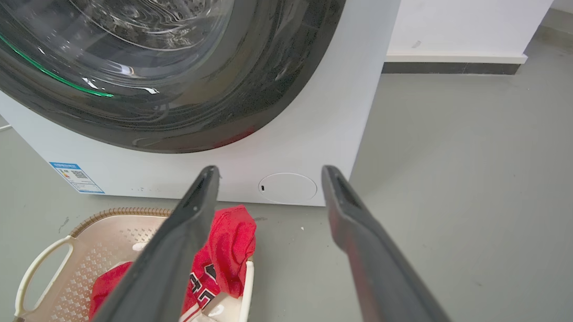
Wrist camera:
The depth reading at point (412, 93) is 875 millimeters.
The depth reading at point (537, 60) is 989 millimeters.
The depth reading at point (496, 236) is 539 millimeters.
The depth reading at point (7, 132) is 820 millimeters.
